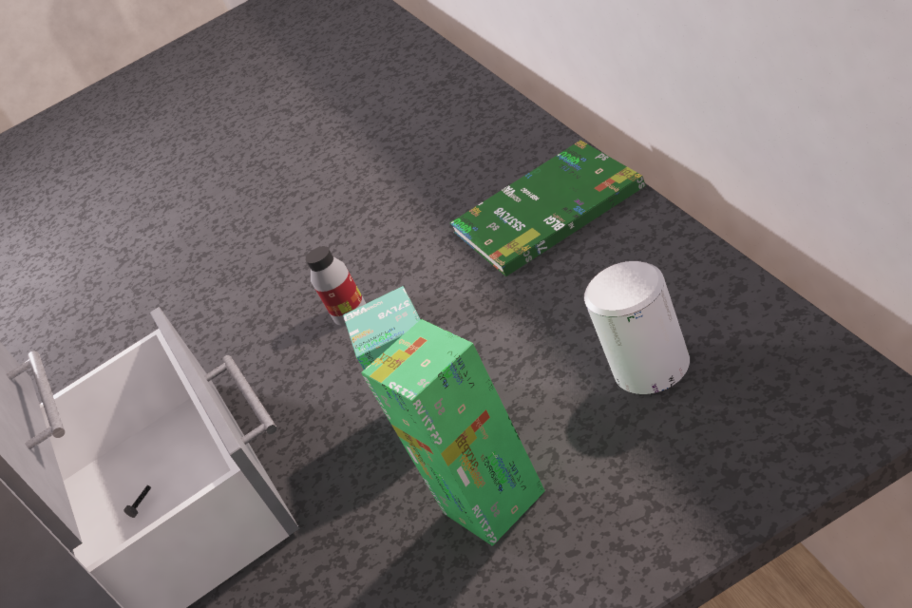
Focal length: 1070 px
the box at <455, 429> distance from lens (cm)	87.3
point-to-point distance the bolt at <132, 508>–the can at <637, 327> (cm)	57.0
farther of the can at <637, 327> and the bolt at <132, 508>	bolt
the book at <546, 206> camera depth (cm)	128.4
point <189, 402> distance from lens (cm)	126.3
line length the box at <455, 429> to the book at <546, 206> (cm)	47.9
